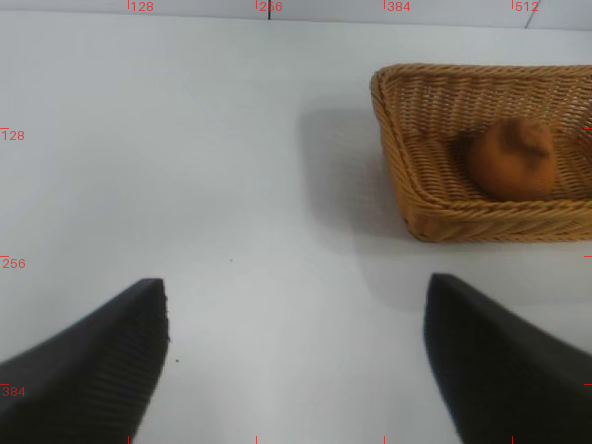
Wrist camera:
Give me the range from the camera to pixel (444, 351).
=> The depth is 11.2cm.
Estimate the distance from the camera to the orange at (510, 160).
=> I'd estimate 46.5cm.
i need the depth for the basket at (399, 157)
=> Roughly 40.5cm from the viewpoint.
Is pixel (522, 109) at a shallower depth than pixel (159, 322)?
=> No
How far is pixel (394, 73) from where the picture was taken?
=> 47.5cm.
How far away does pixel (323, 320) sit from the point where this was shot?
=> About 39.4cm from the camera.
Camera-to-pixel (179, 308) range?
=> 38.8cm.
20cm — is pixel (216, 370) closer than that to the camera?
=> No
